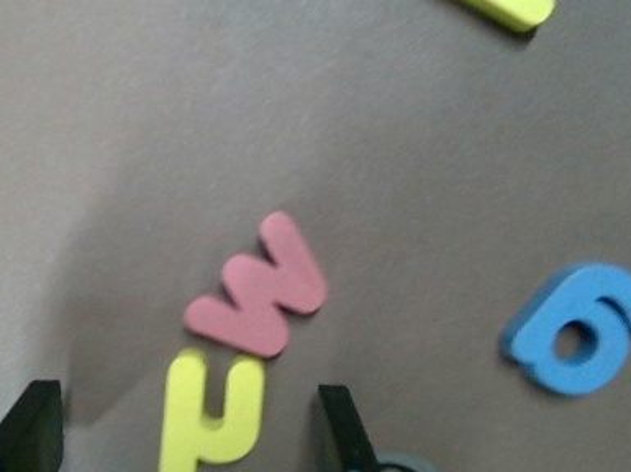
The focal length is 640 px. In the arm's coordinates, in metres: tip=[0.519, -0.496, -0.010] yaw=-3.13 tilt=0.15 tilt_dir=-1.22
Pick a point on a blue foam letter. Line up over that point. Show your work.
Blue foam letter: at (595, 297)
Spot straight below the gripper: (188, 430)
Offset right in the picture ≈ 0.099 m
Offset up in the picture ≈ 0.034 m
Picture right, in the arm's axes = (cos(yaw), sin(yaw)) = (cos(-3.13), sin(-3.13)) = (-1.000, -0.012)
Picture up, in the arm's axes = (-sin(yaw), cos(yaw)) = (0.012, -1.000)
Move = offset right × picture right + offset up × picture up = 0.099 × (-1.000, -0.012) + 0.034 × (0.012, -1.000) = (-0.099, -0.035) m
New position = tip + move = (0.519, -0.496) + (-0.099, -0.035) = (0.420, -0.531) m
Distance to move = √((-0.099)² + (-0.035)²) = 0.105 m
Lined up before the move (within 0.02 m)? 0.105 ≥ 0.02, so no
